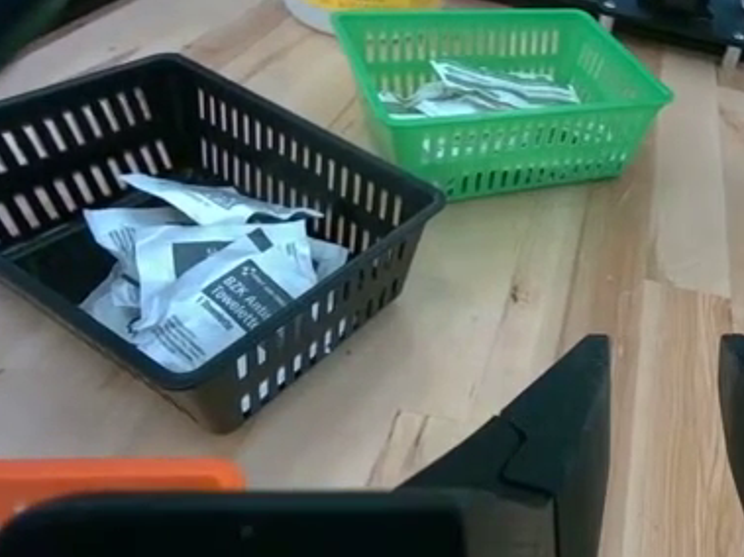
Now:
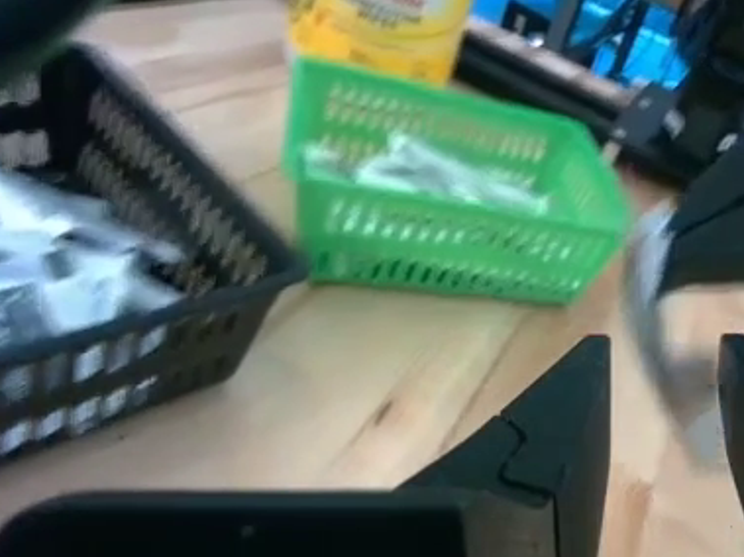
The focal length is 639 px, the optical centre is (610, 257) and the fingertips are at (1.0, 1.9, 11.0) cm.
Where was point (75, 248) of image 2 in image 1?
[262, 223]
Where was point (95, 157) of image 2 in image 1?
[214, 151]
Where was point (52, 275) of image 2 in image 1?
[258, 248]
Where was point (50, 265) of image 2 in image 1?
[253, 241]
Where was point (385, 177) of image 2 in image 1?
[447, 104]
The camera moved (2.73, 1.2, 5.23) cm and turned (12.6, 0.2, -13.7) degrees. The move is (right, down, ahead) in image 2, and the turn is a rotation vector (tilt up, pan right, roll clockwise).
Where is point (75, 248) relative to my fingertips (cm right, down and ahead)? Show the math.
Same point in image 1: (262, 223)
Lens distortion: small
With the camera's turn undone = (262, 223) rotated by (-12.6, -0.2, 13.7) degrees = (261, 281)
Disparity in x = 261 - 75 = 186 px
Pixels from centre = 261 - 610 = -349 px
Depth = (focal length * move right - pixels from centre * move ahead) / disparity = (639 * 2.73 - (-349) * 5.23) / 186 = (1744.47 - (-1825.27)) / 186 = 3569.74 / 186 = 19.2 cm
Right of the camera ≈ -16.3 cm
Down from the camera ≈ -0.3 cm
Offset = (right, down, depth) - fingertips = (-16.3, -0.3, 19.2) - (1.0, 1.9, 11.0) = (-17.3, -2.2, 8.2) cm
Between the fingers? no
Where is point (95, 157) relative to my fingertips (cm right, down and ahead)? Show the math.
Same point in image 1: (214, 151)
Lens distortion: small
With the camera's turn undone = (214, 151) rotated by (-12.6, -0.2, 13.7) degrees = (241, 203)
Disparity in x = 241 - 95 = 146 px
Pixels from centre = 241 - 610 = -369 px
Depth = (focal length * move right - pixels from centre * move ahead) / disparity = (639 * 2.73 - (-369) * 5.23) / 146 = (1744.47 - (-1929.87)) / 146 = 3674.34 / 146 = 25.2 cm
Right of the camera ≈ -20.7 cm
Down from the camera ≈ -4.0 cm
Offset = (right, down, depth) - fingertips = (-20.7, -4.0, 25.2) - (1.0, 1.9, 11.0) = (-21.7, -5.9, 14.2) cm
Between the fingers? no
